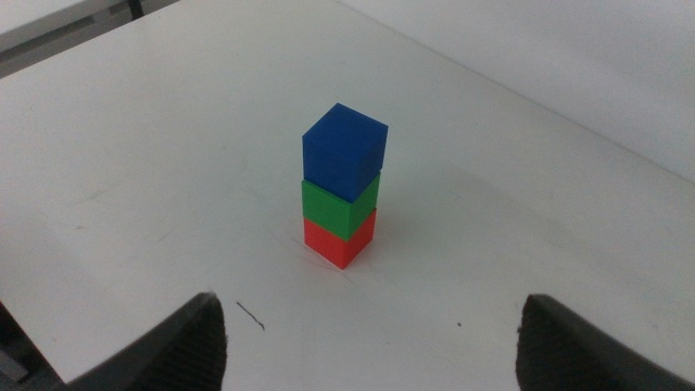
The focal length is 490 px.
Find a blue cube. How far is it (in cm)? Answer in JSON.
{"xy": [343, 141], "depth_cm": 38.0}
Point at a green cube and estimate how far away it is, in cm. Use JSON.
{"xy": [339, 215], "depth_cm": 42.0}
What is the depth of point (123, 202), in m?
0.517
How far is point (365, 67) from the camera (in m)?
0.693
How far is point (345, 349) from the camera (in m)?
0.426
